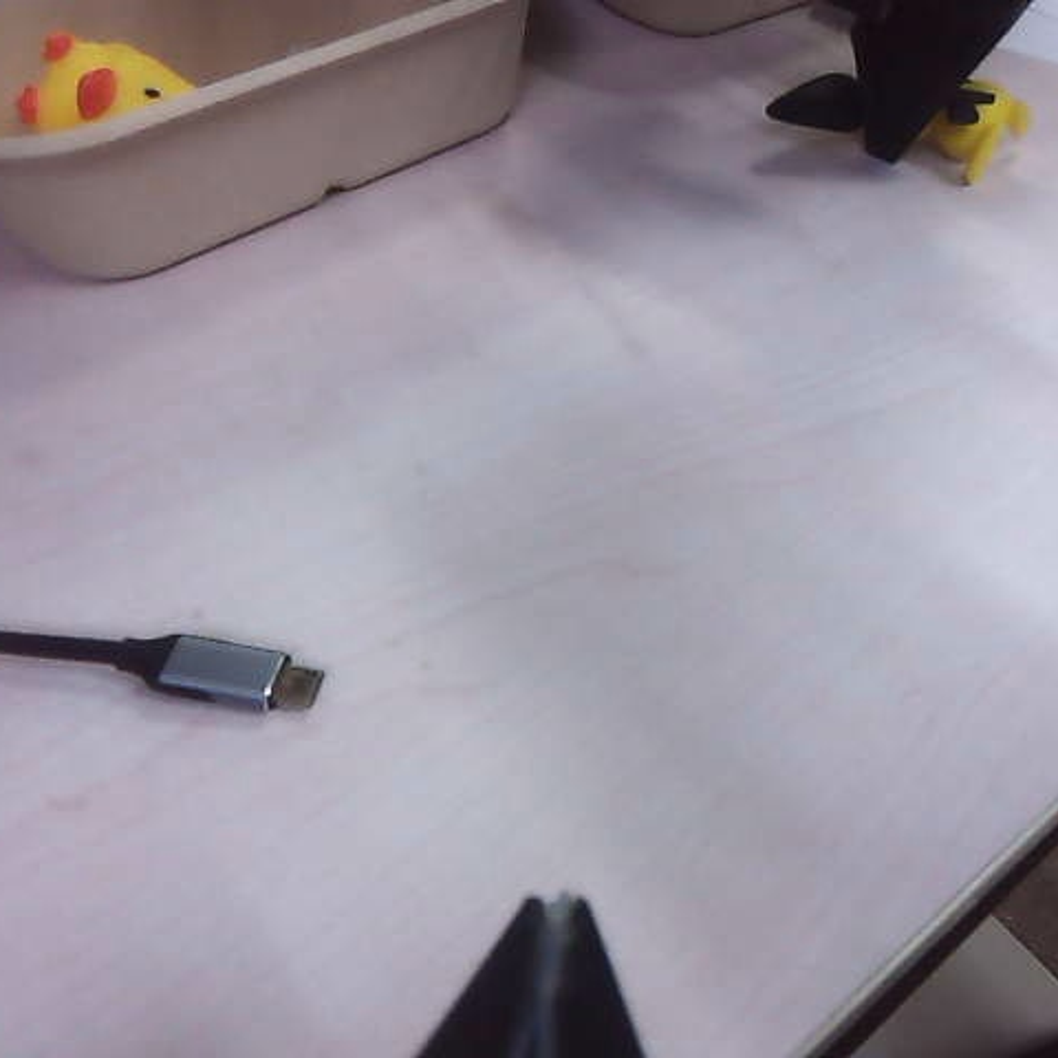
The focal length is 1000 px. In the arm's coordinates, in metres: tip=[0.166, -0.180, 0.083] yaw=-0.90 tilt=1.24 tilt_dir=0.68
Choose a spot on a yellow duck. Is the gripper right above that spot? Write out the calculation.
Yellow duck: at (970, 131)
Where the gripper would land: below the picture
Gap right in the picture ≈ 0.098 m
Gap up in the picture ≈ 0.255 m
Picture right, in the arm's axes = (cos(yaw), sin(yaw)) = (cos(-0.90), sin(-0.90)) = (0.622, -0.783)
Picture up, in the arm's axes = (-sin(yaw), cos(yaw)) = (0.783, 0.622)
Move = gap right · picture right + gap up · picture up = 0.098 · (0.622, -0.783) + 0.255 · (0.783, 0.622) = (0.261, 0.082) m
Target = tip + move = (0.166, -0.180) + (0.261, 0.082) = (0.427, -0.098) m
Length of the move = √(0.261² + 0.082²) = 0.274 m
Lined up (within 0.02 m)? 0.274 ≥ 0.02, so no
